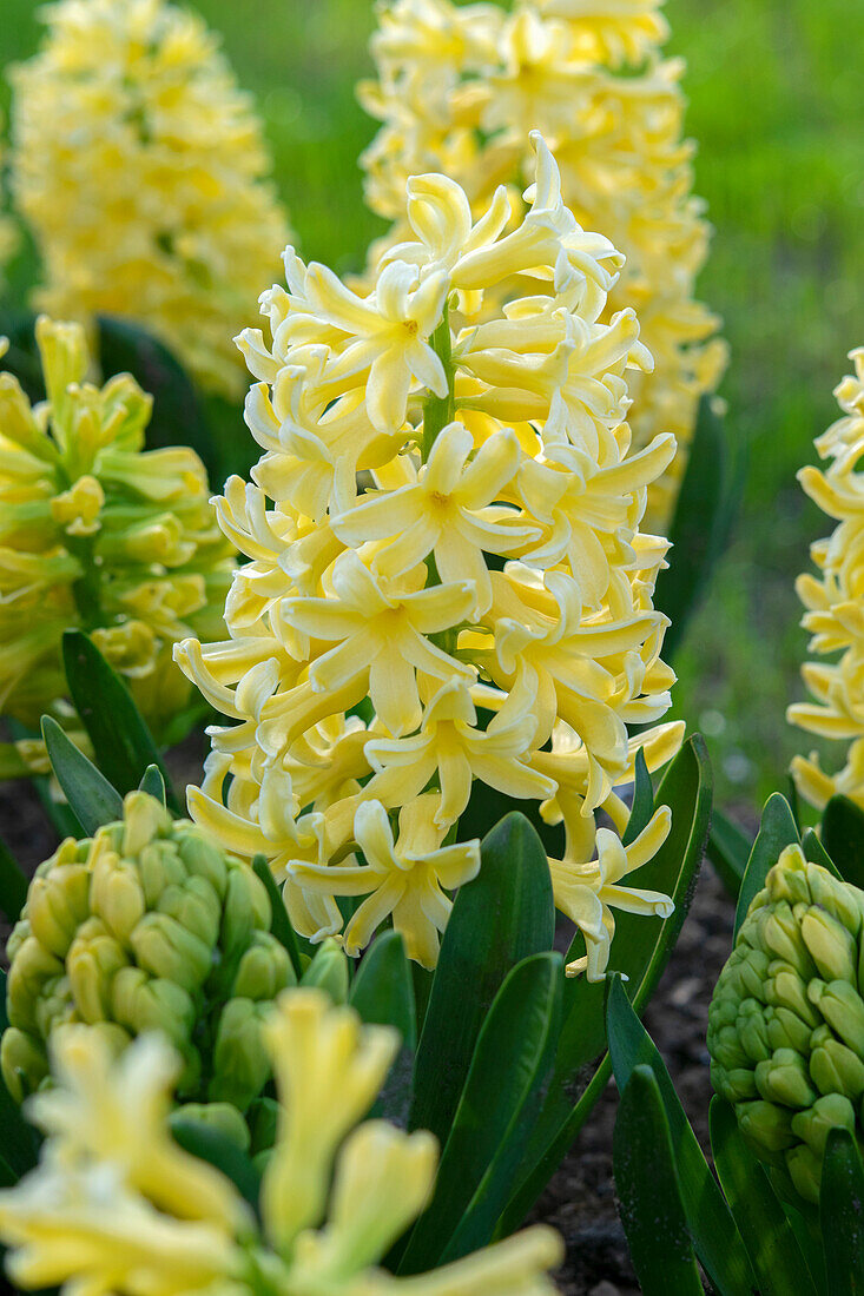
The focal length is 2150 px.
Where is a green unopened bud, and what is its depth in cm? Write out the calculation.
Location: (241, 1053)
Edge pixels: (235, 1105), (245, 999)
Apparent size = √((245 - 235)² + (1105 - 999)²) = 106 px
Actual size ≈ 1.7 cm
Distance = focal length × actual size / apparent size = 2150 × 1.7 / 106 = 34.5 cm
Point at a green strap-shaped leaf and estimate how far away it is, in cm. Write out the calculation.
Location: (628, 959)
Edge pixels: (507, 1231), (701, 741)
Apparent size = √((701 - 507)² + (1231 - 741)²) = 527 px
Actual size ≈ 10.0 cm
Distance = focal length × actual size / apparent size = 2150 × 10.0 / 527 = 40.8 cm
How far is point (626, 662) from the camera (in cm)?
38.7
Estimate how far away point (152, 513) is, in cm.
51.7
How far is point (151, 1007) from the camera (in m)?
0.332
